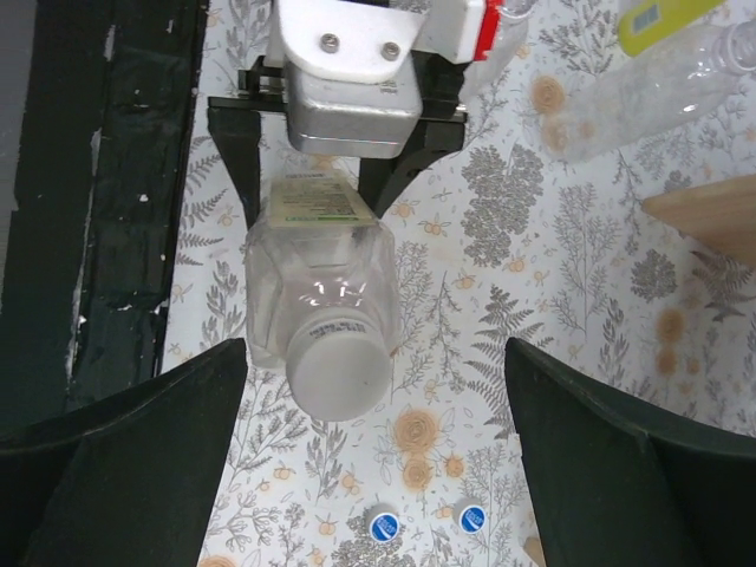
- If the camera were focused on the white cap @ (337, 354), would switching to the blue label @ (474, 519) mean focusing nearer?
- No.
- Approaching the blue label @ (474, 519) to sweep it over to the yellow squeeze bottle @ (652, 20): come at it from the right or left, in camera terms?
- Left.
- Would sliding the blue label @ (474, 519) a little rightward in the image bring it nearer to the yellow squeeze bottle @ (652, 20)?
- Yes.
- If the two were slid sideways, each keeping its distance from the camera, until they overlapped in the picture, which of the white cap @ (337, 354) or the blue label @ (474, 519) would be partly hidden?
- The blue label.
